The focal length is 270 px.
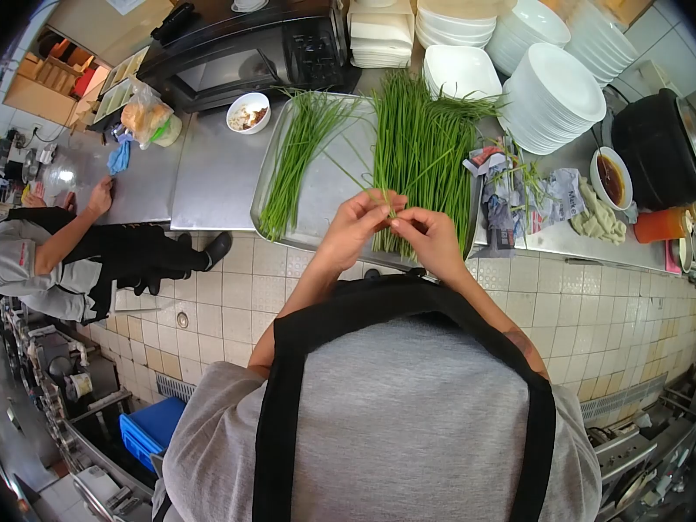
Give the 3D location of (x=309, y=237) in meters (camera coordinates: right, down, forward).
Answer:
(-0.077, -0.047, 0.532)

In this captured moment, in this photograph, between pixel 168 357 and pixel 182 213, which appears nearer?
pixel 182 213

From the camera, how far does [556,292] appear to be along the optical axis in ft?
4.188

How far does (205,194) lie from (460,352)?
61.4 centimetres

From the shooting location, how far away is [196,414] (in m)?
0.186

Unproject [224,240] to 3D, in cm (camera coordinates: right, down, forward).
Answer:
(-72.9, -12.8, 146.4)

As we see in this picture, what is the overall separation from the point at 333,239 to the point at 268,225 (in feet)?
0.744

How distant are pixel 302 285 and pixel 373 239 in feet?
0.662

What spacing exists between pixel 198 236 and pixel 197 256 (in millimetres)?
134

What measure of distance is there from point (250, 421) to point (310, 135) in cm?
53.2

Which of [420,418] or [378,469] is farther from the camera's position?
[420,418]

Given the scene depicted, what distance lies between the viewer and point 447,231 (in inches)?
13.08

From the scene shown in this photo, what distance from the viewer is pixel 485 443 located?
14.4 centimetres

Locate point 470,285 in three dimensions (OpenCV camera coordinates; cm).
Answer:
(16.2, 3.1, 32.8)

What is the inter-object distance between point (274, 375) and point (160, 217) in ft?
2.094

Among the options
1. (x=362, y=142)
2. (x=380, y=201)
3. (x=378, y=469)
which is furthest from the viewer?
(x=362, y=142)

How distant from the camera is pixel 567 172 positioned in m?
0.434

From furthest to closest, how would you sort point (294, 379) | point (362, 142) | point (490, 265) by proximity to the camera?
point (490, 265)
point (362, 142)
point (294, 379)

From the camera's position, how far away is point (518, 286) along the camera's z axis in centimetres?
131.6

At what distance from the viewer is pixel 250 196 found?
551 millimetres

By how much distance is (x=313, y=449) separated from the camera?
0.150 metres

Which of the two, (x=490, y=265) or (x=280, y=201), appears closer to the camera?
(x=280, y=201)

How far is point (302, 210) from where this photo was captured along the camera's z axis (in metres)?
0.534
